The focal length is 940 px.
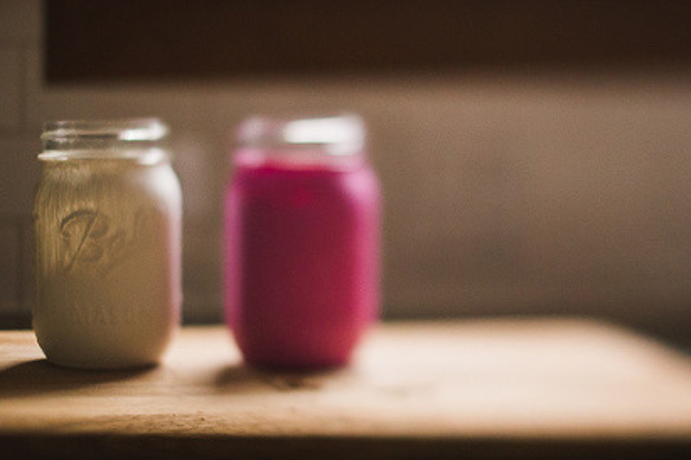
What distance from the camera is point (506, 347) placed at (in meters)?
0.75

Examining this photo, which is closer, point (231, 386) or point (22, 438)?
point (22, 438)

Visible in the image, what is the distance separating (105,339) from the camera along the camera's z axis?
1.83ft

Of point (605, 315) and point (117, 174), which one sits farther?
point (605, 315)

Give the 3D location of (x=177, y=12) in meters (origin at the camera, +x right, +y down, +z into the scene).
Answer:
(-0.14, -0.18, 0.78)

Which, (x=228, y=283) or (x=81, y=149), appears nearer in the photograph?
(x=81, y=149)

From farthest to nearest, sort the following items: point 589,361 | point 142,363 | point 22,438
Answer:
point 589,361 > point 142,363 > point 22,438

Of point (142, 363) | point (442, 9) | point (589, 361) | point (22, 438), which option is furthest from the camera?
point (442, 9)

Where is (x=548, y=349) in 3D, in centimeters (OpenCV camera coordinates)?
(16, 9, 76)

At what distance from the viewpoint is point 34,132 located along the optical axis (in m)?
0.56

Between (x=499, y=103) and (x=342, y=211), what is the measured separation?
31 centimetres

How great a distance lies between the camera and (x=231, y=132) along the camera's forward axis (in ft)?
2.75

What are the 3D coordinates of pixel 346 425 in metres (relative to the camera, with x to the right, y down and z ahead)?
(0.00, 0.11, 0.54)

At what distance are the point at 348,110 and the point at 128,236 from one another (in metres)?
0.36

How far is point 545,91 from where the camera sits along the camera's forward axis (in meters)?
0.92

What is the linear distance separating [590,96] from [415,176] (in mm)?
189

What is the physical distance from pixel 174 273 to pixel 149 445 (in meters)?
0.12

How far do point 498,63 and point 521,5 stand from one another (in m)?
0.06

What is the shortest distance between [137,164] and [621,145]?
54 cm

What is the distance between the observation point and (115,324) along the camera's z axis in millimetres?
560

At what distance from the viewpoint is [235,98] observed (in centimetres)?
83

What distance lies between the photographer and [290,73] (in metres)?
0.84

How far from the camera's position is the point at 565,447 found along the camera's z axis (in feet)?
1.77
